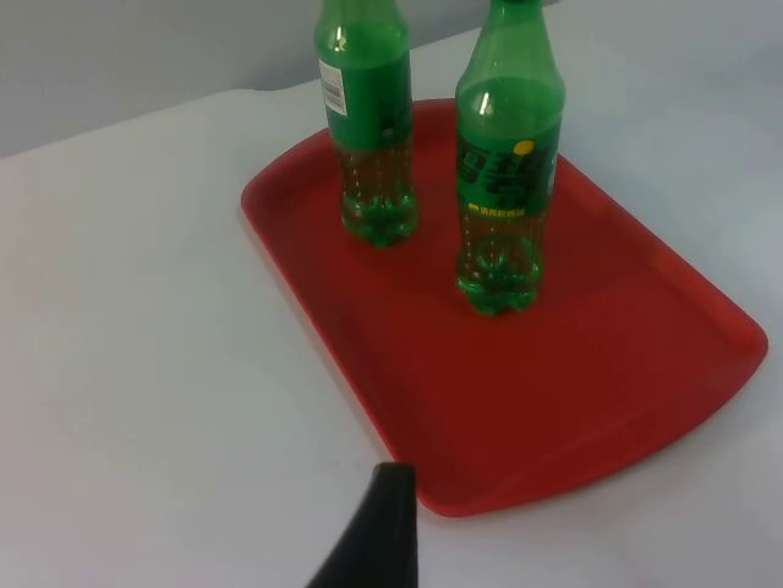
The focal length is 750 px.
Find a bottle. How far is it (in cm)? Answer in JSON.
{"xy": [509, 88], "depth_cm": 40.4}
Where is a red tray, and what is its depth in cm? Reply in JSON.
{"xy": [512, 409], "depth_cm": 48.0}
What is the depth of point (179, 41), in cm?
69.7
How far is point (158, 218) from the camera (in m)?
0.630
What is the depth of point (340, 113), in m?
0.495
